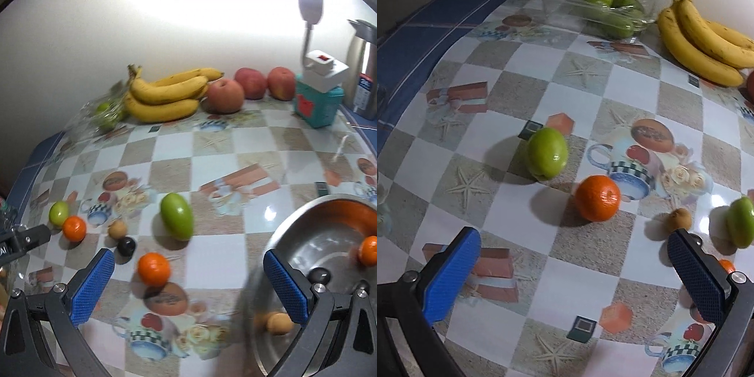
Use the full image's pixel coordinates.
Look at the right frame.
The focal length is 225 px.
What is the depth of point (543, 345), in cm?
15.0
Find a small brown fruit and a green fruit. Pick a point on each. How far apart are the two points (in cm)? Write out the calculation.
Small brown fruit: pixel (680, 219), depth ~ 18.3 cm
Green fruit: pixel (548, 153), depth ~ 19.0 cm
Difference in the image plane ~ 13.3 cm
Depth difference = 19.0 - 18.3 = 0.7 cm
Straight-line distance = sqrt(difference in the image plane**2 + depth difference**2) = sqrt(13.3**2 + 0.7**2) = 13.3 cm
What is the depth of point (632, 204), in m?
0.211
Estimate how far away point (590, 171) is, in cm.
22.3
